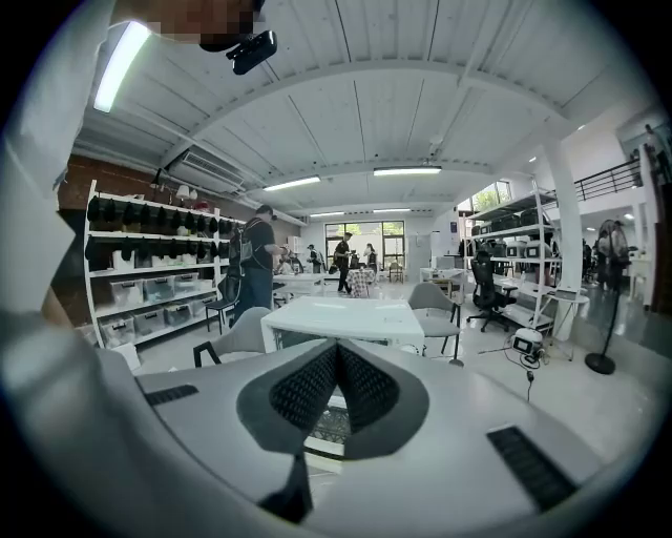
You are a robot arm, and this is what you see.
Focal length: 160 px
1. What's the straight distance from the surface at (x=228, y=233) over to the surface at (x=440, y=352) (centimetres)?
393.4 centimetres
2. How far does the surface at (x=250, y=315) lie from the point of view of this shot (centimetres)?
85.2 centimetres
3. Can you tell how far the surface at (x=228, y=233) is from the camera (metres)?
2.720 metres
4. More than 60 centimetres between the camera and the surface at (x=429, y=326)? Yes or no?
Yes
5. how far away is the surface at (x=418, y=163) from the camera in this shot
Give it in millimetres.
2598 millimetres
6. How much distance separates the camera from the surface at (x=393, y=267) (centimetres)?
484.0 centimetres
